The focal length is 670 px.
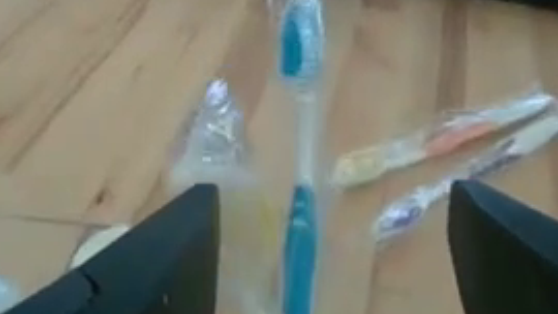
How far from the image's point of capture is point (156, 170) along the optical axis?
38.0 cm

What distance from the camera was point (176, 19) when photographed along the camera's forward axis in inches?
19.75

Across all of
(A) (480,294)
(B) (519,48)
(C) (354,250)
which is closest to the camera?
(A) (480,294)

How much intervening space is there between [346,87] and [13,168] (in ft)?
0.713

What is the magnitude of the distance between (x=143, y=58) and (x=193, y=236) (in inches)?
15.46

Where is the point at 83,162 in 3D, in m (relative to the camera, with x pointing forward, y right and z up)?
(0.379, -0.110, -0.002)

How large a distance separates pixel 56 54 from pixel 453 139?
0.888ft

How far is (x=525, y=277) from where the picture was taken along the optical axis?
81 millimetres

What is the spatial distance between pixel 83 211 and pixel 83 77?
120 millimetres

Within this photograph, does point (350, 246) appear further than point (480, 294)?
Yes

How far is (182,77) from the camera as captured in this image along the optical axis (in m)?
0.447

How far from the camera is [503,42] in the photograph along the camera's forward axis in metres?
0.521

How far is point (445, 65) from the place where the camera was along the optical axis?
0.487 m

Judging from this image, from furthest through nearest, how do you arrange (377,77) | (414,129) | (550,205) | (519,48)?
(519,48) > (377,77) > (414,129) > (550,205)

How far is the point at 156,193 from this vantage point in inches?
14.43

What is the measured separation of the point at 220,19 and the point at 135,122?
0.137m

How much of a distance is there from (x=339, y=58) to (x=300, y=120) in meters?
0.083

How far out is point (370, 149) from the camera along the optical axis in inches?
16.09

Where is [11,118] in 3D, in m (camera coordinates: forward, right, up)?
(0.401, -0.160, 0.023)

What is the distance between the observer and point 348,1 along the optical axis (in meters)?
0.548

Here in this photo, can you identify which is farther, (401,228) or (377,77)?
(377,77)

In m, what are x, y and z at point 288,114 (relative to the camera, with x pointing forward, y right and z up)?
(0.429, 0.006, 0.028)

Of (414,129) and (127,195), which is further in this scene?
(414,129)
